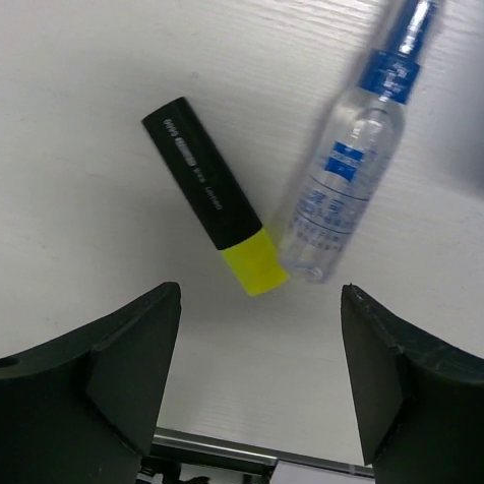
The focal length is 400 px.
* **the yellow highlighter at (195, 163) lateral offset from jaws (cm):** left: 3
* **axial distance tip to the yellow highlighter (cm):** 7
